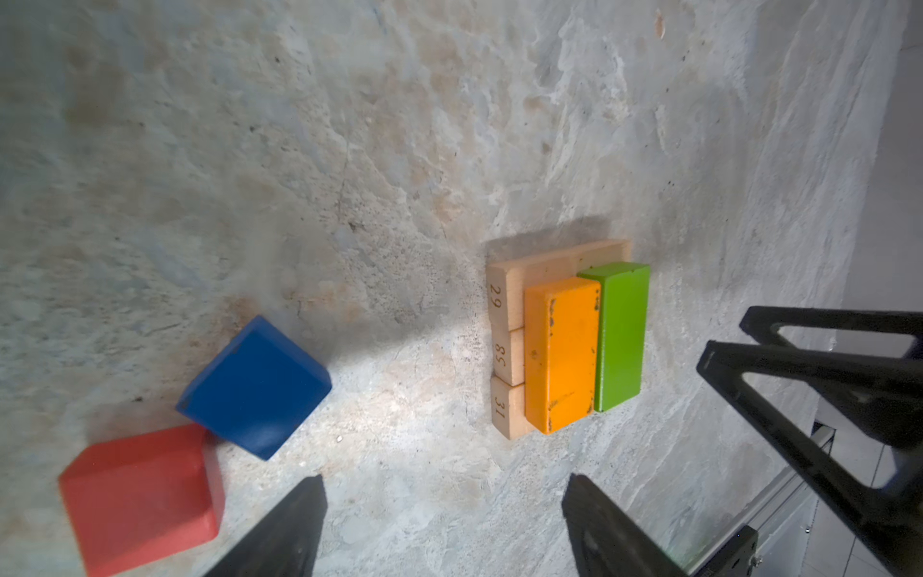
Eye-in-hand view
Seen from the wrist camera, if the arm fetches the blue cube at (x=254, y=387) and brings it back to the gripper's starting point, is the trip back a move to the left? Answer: no
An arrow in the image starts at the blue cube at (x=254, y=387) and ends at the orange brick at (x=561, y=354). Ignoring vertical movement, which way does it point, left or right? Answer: right
